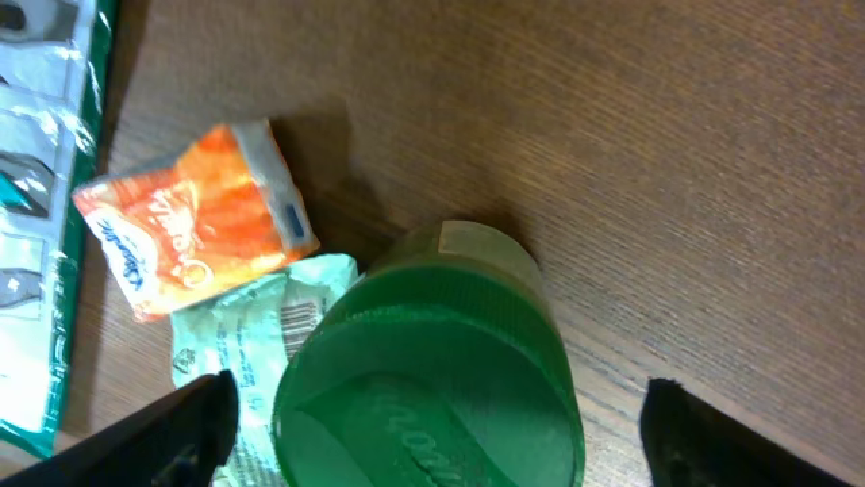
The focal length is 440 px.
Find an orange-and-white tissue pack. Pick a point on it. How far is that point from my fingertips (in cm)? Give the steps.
Where the fingertips would meet: at (427, 403), depth ~ 9.5 cm
Orange-and-white tissue pack: at (199, 223), depth ~ 14.4 cm
Ahead = object depth - fingertip depth = 14.4 - 9.5 = 4.9 cm
Right of the fingertips ~ -7.5 cm
Down from the fingertips ~ -4.1 cm
Straight-line distance = sqrt(ahead**2 + right**2 + down**2) = sqrt(4.9**2 + (-7.5)**2 + (-4.1)**2) = 9.9 cm
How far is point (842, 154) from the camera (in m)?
0.139
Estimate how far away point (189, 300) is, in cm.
15.6
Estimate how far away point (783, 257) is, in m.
0.149
